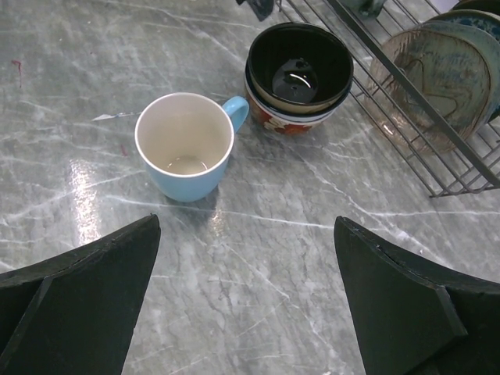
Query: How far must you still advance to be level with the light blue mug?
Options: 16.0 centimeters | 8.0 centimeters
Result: 16.0 centimeters
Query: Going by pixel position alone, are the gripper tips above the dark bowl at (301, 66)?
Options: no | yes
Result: no
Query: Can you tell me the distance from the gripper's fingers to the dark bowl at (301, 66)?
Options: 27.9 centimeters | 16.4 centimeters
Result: 27.9 centimeters
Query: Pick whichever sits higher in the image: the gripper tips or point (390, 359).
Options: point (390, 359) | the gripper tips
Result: the gripper tips
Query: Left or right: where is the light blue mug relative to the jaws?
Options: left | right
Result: left
